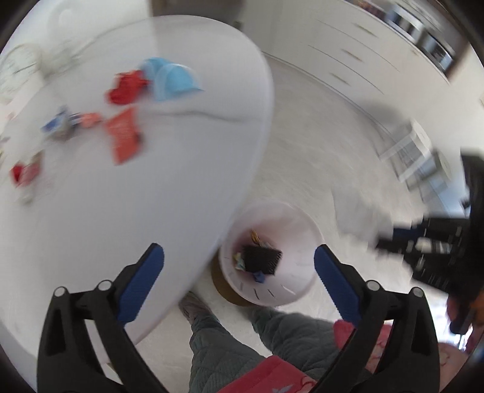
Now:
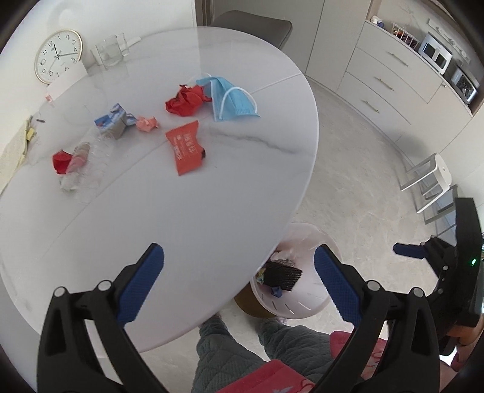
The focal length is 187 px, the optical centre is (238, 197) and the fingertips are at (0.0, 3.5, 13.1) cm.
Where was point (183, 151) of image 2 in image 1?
[121, 139]
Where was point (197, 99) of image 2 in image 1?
[136, 84]
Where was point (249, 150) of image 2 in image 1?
[189, 126]
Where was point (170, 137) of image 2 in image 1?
[109, 128]
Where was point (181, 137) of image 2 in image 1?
[118, 125]
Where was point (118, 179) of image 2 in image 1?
[66, 180]
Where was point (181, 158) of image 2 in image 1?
[119, 146]
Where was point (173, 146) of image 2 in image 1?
[113, 136]
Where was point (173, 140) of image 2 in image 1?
[112, 130]
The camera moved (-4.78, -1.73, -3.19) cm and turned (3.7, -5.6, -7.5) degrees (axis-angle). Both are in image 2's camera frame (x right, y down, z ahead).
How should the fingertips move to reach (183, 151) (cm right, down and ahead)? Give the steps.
Match in image 1: (121, 139)
Lens distortion: too large to triangulate
Estimated depth ≈ 25.5 cm
Right of the camera ≈ -7.9 cm
Down from the camera ≈ -6.5 cm
Offset = (right, down, depth) - fingertips = (-7.9, -6.5, 25.5) - (0.0, 3.5, 13.1) = (-7.9, -10.0, 12.4) cm
Would the fingertips close on that exact spot? no
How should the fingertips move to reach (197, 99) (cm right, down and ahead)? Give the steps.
Match in image 1: (136, 84)
Lens distortion: too large to triangulate
Estimated depth ≈ 28.9 cm
Right of the camera ≈ -7.1 cm
Down from the camera ≈ -16.9 cm
Offset = (right, down, depth) - fingertips = (-7.1, -16.9, 28.9) - (0.0, 3.5, 13.1) = (-7.1, -20.4, 15.8) cm
Would the fingertips close on that exact spot? no
